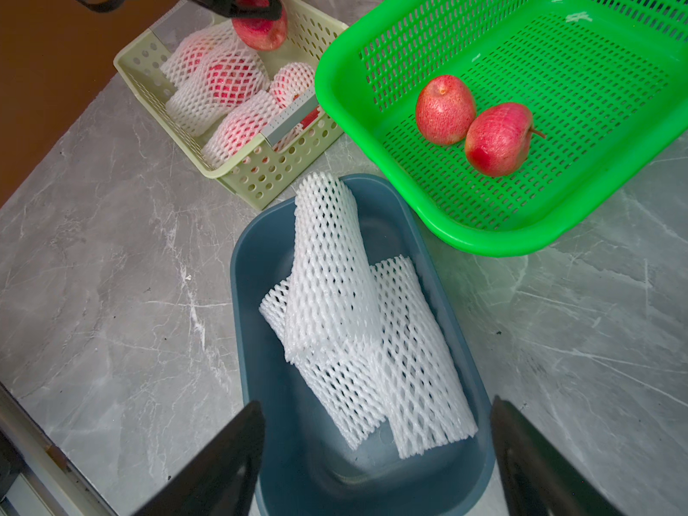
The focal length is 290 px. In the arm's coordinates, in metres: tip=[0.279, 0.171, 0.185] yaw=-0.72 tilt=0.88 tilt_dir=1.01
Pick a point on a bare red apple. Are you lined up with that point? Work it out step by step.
Bare red apple: at (446, 106)
Spot straight below the gripper: (411, 400)
Error right in the image ~ 0.042 m
Error up in the image ~ 0.243 m
Image right, in the arm's axes = (cos(yaw), sin(yaw)) = (cos(-0.72), sin(-0.72)) = (0.752, -0.659)
Image up, in the arm's axes = (-sin(yaw), cos(yaw)) = (0.659, 0.752)
Move = error right * image right + error up * image up = 0.042 * (0.752, -0.659) + 0.243 * (0.659, 0.752) = (0.192, 0.155) m
Goal = tip + move = (0.279, 0.171) + (0.192, 0.155) = (0.471, 0.326) m
Length of the move = sqrt(0.192**2 + 0.155**2) = 0.247 m
Lined up (within 0.02 m)? 0.247 >= 0.02, so no
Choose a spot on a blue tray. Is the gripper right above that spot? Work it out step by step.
Blue tray: at (317, 477)
Spot straight below the gripper: (411, 400)
Error right in the image ~ -0.087 m
Error up in the image ~ -0.058 m
Image right, in the arm's axes = (cos(yaw), sin(yaw)) = (cos(-0.72), sin(-0.72)) = (0.752, -0.659)
Image up, in the arm's axes = (-sin(yaw), cos(yaw)) = (0.659, 0.752)
Move = error right * image right + error up * image up = -0.087 * (0.752, -0.659) + (-0.058) * (0.659, 0.752) = (-0.104, 0.014) m
Goal = tip + move = (0.279, 0.171) + (-0.104, 0.014) = (0.175, 0.185) m
Length of the move = sqrt((-0.104)**2 + 0.014**2) = 0.105 m
Lined up (within 0.02 m)? 0.105 >= 0.02, so no
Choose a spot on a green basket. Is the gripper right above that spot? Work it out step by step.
Green basket: at (618, 70)
Spot straight below the gripper: (411, 400)
Error right in the image ~ 0.236 m
Error up in the image ~ 0.309 m
Image right, in the arm's axes = (cos(yaw), sin(yaw)) = (cos(-0.72), sin(-0.72)) = (0.752, -0.659)
Image up, in the arm's axes = (-sin(yaw), cos(yaw)) = (0.659, 0.752)
Move = error right * image right + error up * image up = 0.236 * (0.752, -0.659) + 0.309 * (0.659, 0.752) = (0.381, 0.077) m
Goal = tip + move = (0.279, 0.171) + (0.381, 0.077) = (0.660, 0.248) m
Length of the move = sqrt(0.381**2 + 0.077**2) = 0.389 m
Lined up (within 0.02 m)? 0.389 >= 0.02, so no
